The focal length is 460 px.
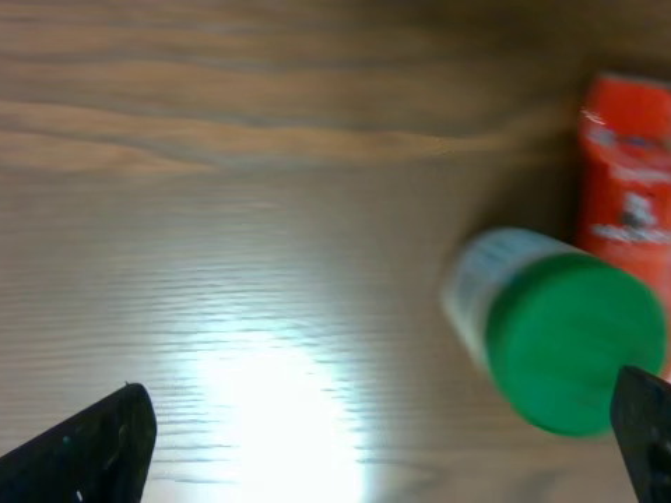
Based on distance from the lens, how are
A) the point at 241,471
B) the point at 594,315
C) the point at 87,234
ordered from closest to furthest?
the point at 594,315 < the point at 87,234 < the point at 241,471

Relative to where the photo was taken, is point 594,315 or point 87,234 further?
point 87,234

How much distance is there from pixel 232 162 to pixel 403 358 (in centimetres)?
13.5

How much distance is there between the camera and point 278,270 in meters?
0.237

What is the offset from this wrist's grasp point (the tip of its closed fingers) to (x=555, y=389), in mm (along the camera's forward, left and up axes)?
(64, -73, -16)

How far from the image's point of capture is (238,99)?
0.220 metres

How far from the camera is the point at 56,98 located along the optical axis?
0.724ft

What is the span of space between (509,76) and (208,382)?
0.221 metres

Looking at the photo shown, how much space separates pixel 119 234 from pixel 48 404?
10.3 centimetres

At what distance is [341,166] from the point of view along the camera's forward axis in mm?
226

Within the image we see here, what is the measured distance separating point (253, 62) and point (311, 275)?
0.107 metres

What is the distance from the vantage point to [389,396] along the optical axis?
9.83 inches

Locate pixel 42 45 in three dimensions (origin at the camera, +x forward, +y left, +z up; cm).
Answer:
(21.6, 13.3, 9.4)

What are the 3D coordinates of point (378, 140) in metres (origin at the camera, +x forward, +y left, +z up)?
(0.223, -0.021, 0.055)

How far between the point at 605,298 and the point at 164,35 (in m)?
0.219

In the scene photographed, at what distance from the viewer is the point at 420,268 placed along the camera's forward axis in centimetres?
23.5

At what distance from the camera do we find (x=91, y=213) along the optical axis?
0.761 feet

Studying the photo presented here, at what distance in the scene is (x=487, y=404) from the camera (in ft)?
0.821

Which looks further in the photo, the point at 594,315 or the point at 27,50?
the point at 27,50

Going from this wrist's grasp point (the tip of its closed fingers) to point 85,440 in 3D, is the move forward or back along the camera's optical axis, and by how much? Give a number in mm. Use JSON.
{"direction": "back", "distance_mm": 17}

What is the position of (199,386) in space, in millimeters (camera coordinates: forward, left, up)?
(250, 73, -72)

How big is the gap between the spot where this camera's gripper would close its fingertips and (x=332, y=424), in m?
0.171

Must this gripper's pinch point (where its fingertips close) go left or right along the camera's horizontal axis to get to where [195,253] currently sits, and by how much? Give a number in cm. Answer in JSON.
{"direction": "left", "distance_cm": 7.8}

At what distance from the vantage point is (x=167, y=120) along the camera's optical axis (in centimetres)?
22.2

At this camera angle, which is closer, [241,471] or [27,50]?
[27,50]

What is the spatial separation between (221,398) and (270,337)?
4.5 centimetres

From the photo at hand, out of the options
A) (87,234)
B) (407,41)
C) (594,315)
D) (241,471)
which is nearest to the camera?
(594,315)
